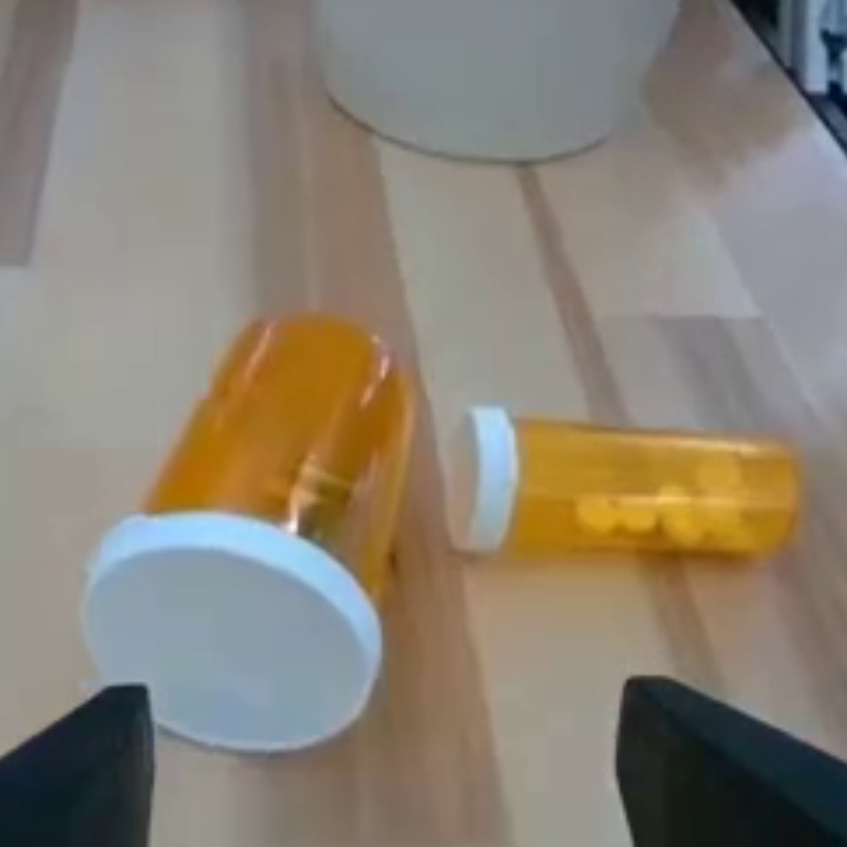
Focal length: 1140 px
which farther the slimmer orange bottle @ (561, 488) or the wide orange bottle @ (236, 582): slimmer orange bottle
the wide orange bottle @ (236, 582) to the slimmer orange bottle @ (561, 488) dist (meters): 0.08
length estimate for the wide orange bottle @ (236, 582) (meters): 0.08
